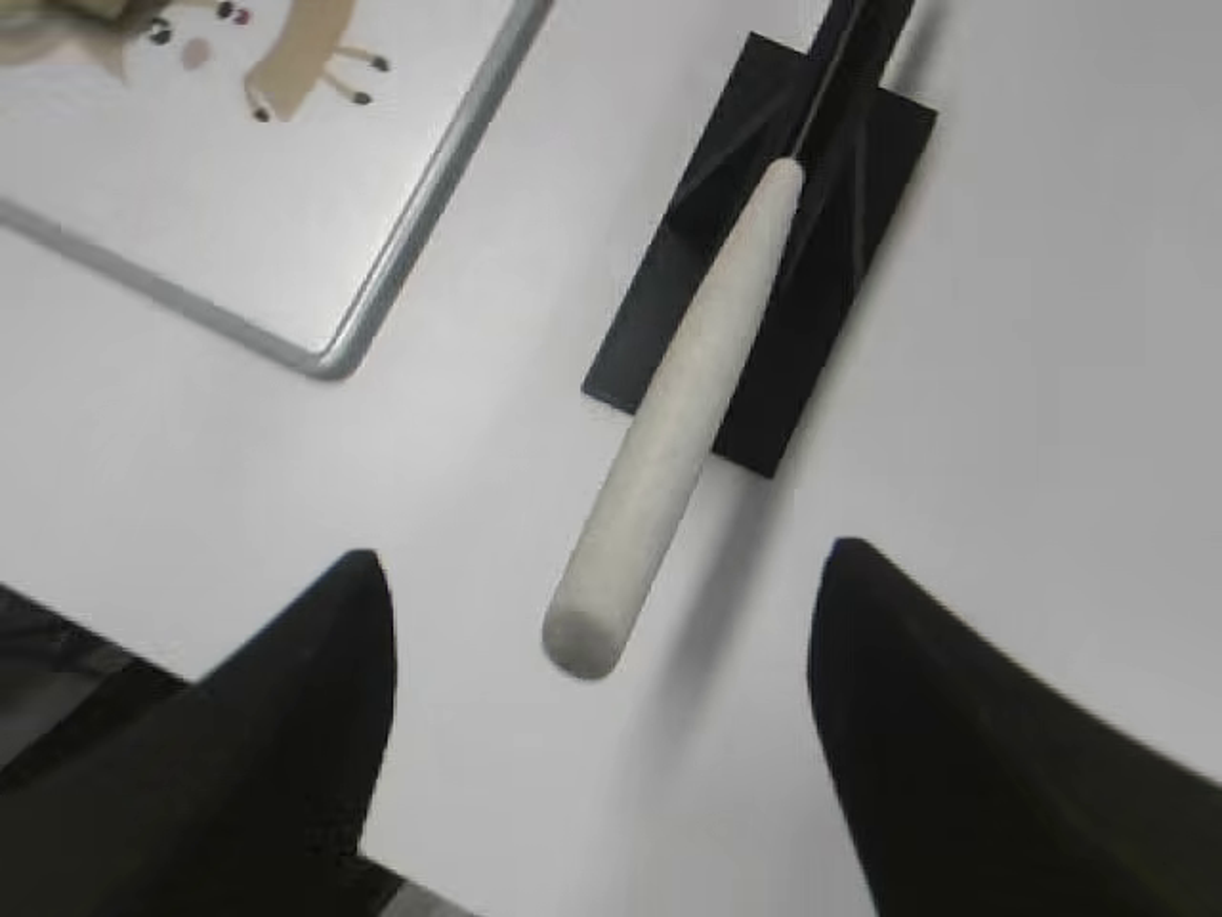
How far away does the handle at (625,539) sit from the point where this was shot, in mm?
About 203 millimetres.
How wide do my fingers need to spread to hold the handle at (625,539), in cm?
About 1.8 centimetres, judging by the image.
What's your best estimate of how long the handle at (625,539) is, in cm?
That's around 13.1 centimetres.
